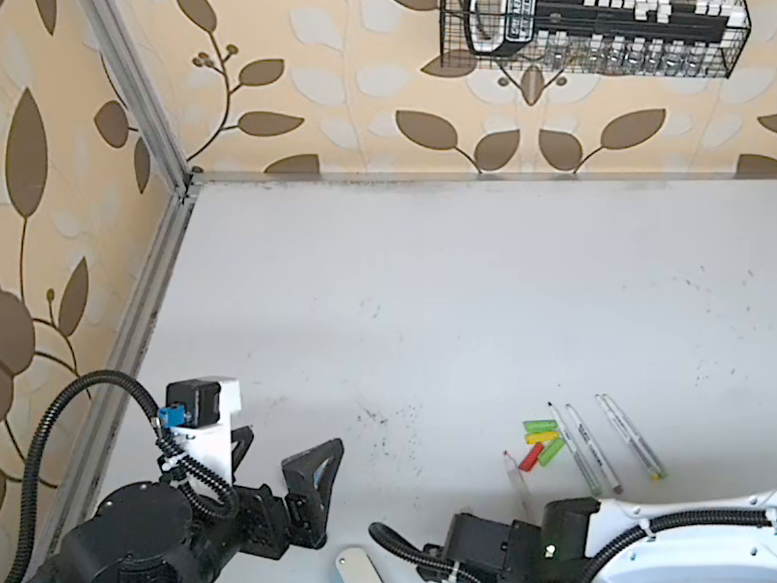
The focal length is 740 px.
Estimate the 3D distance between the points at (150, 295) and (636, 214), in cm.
78.3
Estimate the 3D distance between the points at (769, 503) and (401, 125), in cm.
87.0
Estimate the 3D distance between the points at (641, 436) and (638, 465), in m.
0.04
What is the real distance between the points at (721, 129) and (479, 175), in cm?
40.9
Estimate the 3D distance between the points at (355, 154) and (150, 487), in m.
0.85
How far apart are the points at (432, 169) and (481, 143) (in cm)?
10.6
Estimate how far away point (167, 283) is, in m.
1.13
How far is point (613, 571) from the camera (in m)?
0.54
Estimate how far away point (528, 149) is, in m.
1.24
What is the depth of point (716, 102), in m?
1.16
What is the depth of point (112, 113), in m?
1.11
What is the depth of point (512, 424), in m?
0.95
